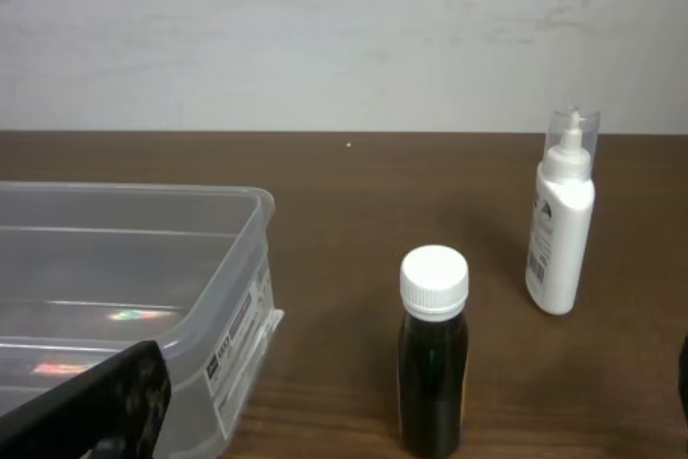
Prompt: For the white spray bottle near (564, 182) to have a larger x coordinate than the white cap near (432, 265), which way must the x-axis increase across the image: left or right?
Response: right

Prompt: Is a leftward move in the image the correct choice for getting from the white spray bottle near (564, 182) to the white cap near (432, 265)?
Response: yes

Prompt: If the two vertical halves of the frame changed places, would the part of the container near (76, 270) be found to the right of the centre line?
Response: yes

